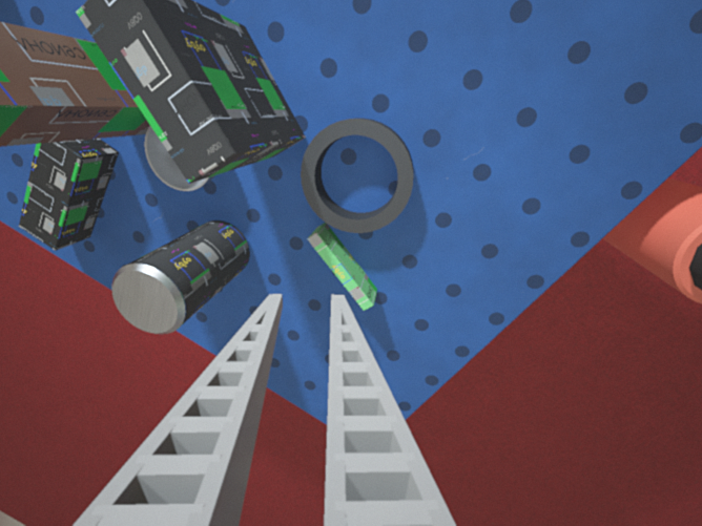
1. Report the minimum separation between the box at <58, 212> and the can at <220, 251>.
115 millimetres
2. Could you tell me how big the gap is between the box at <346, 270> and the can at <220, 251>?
81 millimetres
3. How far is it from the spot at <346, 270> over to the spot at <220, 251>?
123 millimetres
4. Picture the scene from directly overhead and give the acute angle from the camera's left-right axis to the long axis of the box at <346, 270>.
53 deg
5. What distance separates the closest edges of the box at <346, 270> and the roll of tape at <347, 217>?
9 millimetres
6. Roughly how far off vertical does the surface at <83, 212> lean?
0 deg
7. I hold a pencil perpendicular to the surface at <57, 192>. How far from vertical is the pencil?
0 deg
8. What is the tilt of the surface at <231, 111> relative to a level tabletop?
90 deg
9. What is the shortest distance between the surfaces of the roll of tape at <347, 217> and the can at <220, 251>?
93 millimetres
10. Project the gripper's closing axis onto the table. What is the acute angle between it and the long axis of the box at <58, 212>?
57 deg
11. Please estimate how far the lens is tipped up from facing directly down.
27 deg
